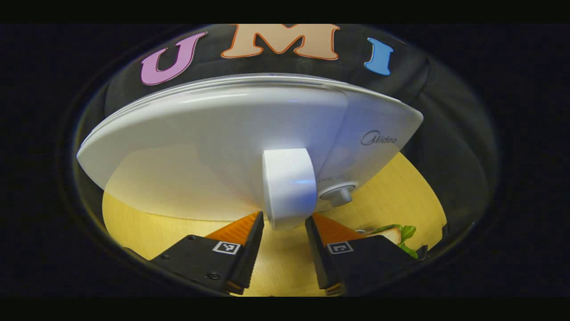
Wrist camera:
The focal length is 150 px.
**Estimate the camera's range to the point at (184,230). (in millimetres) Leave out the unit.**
182

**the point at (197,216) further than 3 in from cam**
Yes

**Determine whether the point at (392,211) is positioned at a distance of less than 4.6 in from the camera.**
No

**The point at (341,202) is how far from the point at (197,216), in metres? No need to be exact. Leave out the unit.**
0.20

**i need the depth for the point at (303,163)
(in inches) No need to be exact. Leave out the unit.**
3

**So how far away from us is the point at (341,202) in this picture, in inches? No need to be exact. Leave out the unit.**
5

